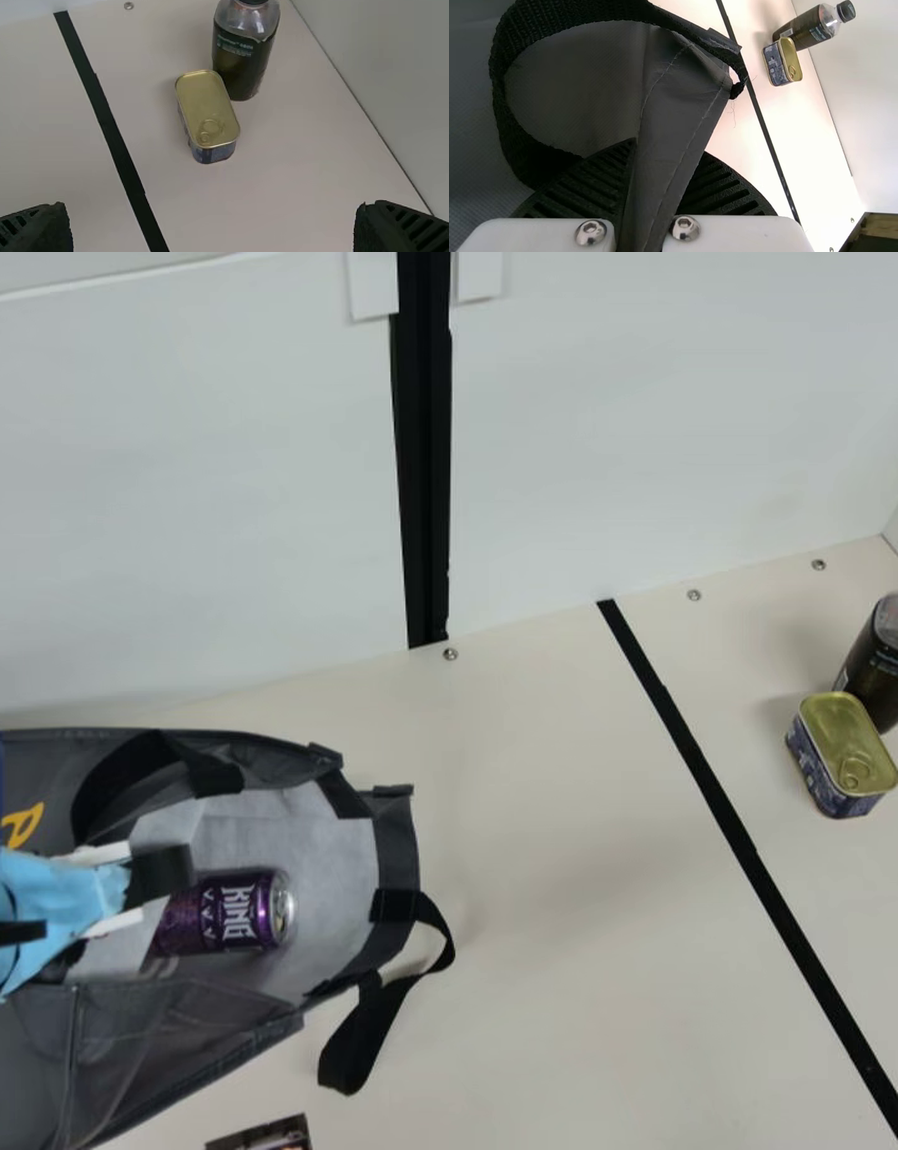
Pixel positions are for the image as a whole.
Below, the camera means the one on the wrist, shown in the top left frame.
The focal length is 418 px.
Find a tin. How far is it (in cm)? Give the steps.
Location: (207, 115)
Edge pixels: (195, 71), (221, 160)
Apparent size = sqrt((221 - 195)^2 + (160 - 71)^2) = 93 px
Physical size ≈ 10.7 cm
Distance from the camera = focal length * physical size / apparent size = 418 * 10.7 / 93 = 48.1 cm
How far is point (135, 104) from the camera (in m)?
0.513
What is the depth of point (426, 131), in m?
0.469
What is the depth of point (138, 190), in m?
0.468
